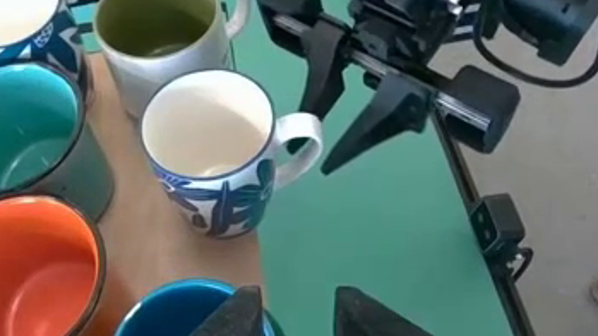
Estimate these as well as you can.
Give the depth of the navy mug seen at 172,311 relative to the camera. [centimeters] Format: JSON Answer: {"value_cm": 31.0}
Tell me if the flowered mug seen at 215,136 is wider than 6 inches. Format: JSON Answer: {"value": false}
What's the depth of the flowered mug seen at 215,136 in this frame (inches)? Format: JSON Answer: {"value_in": 13.7}
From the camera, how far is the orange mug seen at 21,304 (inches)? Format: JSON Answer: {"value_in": 15.6}
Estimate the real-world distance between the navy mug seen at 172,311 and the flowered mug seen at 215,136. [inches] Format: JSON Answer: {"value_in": 4.4}
